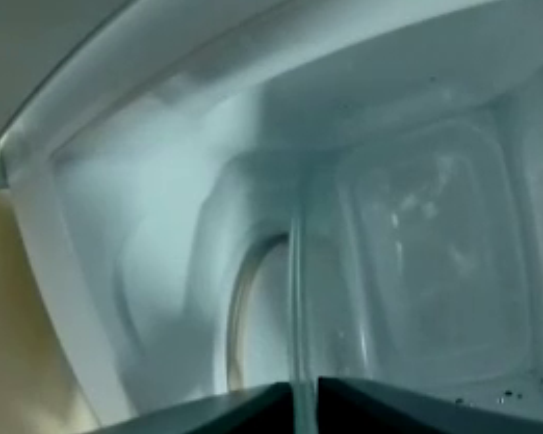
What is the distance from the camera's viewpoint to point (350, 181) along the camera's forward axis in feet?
0.996

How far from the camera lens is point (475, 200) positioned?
25.7 centimetres

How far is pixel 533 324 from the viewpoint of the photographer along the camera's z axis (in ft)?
0.783

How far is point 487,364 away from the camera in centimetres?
26.9

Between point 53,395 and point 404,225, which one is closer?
point 53,395

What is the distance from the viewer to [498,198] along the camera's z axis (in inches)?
9.67

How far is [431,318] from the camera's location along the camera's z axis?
292mm

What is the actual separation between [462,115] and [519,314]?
8.09 inches

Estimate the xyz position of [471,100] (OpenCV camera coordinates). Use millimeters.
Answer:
(160, -97, 217)

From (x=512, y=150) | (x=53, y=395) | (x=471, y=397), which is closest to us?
(x=53, y=395)

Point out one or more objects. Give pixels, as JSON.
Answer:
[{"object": "clear glass turntable plate", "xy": [300, 297]}]

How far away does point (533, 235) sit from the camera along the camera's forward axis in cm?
22.3

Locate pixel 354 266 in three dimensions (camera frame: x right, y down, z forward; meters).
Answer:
(0.086, 0.052, 0.315)

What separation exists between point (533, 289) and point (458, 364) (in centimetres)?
11.5

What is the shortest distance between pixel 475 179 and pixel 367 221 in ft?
0.368

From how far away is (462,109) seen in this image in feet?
0.765

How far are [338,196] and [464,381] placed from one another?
0.818ft

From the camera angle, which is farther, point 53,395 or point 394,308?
point 394,308
